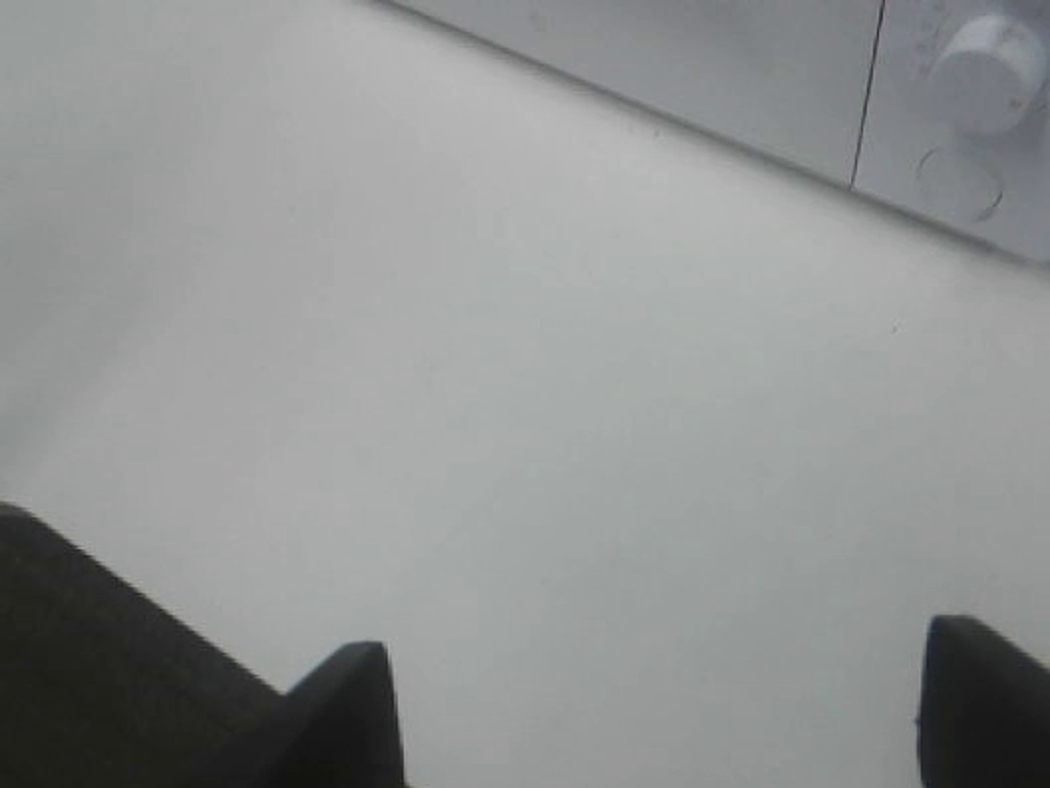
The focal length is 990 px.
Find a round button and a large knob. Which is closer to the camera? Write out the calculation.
Round button: at (961, 188), depth ≈ 40.5 cm
Large knob: at (987, 80), depth ≈ 34.7 cm
Depths: 34.7 < 40.5
Answer: large knob
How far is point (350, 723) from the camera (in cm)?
11.1
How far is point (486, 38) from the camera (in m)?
0.537
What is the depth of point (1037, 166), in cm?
37.6
